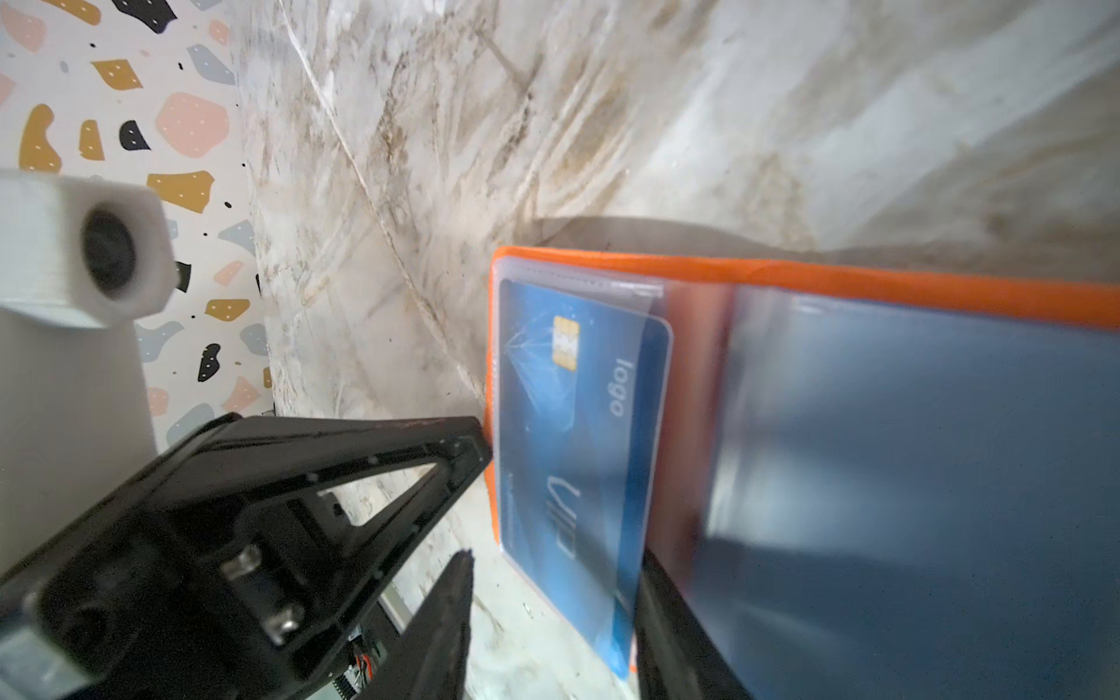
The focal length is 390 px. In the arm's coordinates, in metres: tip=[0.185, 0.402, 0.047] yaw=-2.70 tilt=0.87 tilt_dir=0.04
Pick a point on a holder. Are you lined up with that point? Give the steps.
Holder: at (849, 279)
Where the gripper would land, going straight down: (577, 552)
Offset right in the image ≈ 0.048 m
Offset up in the image ≈ 0.065 m
Image right, in the arm's axes = (cos(yaw), sin(yaw)) = (cos(-2.70), sin(-2.70)) = (-0.904, -0.427)
Image up, in the arm's axes = (-sin(yaw), cos(yaw)) = (0.427, -0.904)
Move = offset right × image right + offset up × image up = 0.048 × (-0.904, -0.427) + 0.065 × (0.427, -0.904) = (-0.016, -0.079) m
Target = tip + move = (0.185, 0.402) + (-0.016, -0.079) = (0.169, 0.323) m
Length of the move = √((-0.016)² + (-0.079)²) = 0.081 m
Lined up (within 0.02 m)? 0.081 ≥ 0.02, so no
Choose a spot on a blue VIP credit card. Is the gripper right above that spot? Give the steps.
Blue VIP credit card: at (576, 436)
Where the gripper would land, going straight down: (577, 552)
Offset right in the image ≈ 0.001 m
Offset up in the image ≈ 0.030 m
Image right, in the arm's axes = (cos(yaw), sin(yaw)) = (cos(-2.70), sin(-2.70)) = (-0.904, -0.427)
Image up, in the arm's axes = (-sin(yaw), cos(yaw)) = (0.427, -0.904)
Move = offset right × image right + offset up × image up = 0.001 × (-0.904, -0.427) + 0.030 × (0.427, -0.904) = (0.012, -0.028) m
Target = tip + move = (0.185, 0.402) + (0.012, -0.028) = (0.197, 0.374) m
Length of the move = √(0.012² + (-0.028)²) = 0.030 m
Lined up (within 0.02 m)? 0.030 ≥ 0.02, so no
